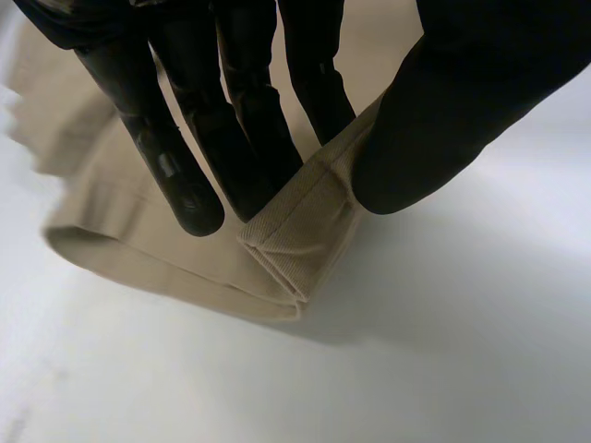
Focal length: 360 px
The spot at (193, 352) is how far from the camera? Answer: 23.0 cm
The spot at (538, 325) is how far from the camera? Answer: 19.1 cm
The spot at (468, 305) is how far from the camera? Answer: 20.3 cm
